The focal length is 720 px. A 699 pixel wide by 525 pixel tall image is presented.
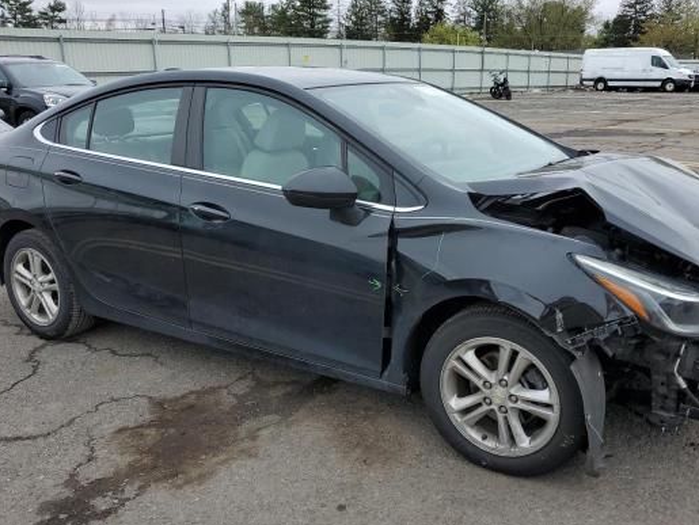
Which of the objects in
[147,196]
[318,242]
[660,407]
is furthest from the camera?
[147,196]

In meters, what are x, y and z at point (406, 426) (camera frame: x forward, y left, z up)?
(3.27, -0.26, -0.75)

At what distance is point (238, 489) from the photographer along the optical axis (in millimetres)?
2859

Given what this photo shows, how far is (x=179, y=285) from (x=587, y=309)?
6.69 feet

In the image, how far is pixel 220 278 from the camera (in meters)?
3.45

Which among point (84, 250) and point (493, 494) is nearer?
point (493, 494)

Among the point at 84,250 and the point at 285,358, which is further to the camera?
the point at 84,250

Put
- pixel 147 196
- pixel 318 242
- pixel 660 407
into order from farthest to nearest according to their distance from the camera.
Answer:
pixel 147 196 → pixel 318 242 → pixel 660 407

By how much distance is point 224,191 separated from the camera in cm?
338

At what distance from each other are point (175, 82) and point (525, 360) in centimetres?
225

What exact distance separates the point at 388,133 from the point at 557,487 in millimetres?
1642

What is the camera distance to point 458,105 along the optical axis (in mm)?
4046

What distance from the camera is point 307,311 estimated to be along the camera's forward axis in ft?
10.5

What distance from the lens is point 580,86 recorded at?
153 feet

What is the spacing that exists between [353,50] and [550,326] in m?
29.2

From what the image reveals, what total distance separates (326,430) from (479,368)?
2.78 ft

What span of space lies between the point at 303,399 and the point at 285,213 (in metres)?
0.97

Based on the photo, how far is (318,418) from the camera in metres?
3.38

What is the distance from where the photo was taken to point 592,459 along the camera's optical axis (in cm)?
259

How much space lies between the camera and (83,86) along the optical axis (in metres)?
13.5

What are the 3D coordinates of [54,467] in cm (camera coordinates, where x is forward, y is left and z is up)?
(307, 124, -86)

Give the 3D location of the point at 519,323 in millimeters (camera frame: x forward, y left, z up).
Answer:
(2671, -635, -228)
